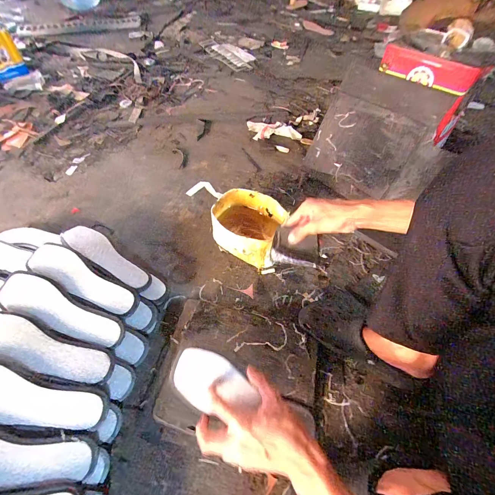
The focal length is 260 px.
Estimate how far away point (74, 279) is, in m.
0.54
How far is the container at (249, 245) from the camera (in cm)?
68.0
